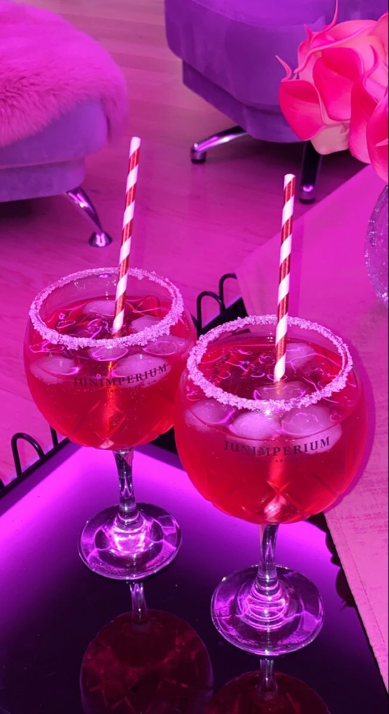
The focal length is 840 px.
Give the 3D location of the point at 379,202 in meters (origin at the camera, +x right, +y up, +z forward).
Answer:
(0.19, 0.16, 0.84)

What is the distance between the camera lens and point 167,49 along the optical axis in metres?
4.29

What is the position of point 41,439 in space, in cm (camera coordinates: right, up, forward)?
(-31, -17, 172)

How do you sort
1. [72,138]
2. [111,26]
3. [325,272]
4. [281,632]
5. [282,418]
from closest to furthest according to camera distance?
[282,418] < [281,632] < [325,272] < [72,138] < [111,26]

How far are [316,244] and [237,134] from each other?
1968mm

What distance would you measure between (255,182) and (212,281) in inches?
28.5

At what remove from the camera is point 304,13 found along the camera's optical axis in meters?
2.42

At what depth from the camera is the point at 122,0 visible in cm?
523

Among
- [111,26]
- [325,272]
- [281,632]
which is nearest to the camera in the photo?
[281,632]

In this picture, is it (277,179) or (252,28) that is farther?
(277,179)

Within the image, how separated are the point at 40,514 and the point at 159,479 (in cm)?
13

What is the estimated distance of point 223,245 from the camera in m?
2.46

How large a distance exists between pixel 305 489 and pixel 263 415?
76 millimetres

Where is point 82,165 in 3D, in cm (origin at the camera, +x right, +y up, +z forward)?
(-33, 56, 246)

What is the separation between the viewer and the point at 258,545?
2.74ft

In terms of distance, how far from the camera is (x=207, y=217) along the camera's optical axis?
2641mm

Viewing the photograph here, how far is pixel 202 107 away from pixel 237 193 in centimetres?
84

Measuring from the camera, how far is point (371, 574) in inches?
27.9

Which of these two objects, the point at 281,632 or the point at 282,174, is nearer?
the point at 281,632

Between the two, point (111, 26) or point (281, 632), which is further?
point (111, 26)

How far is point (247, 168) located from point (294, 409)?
245 cm

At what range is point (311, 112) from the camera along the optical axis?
660mm

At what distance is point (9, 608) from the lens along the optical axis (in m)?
0.78
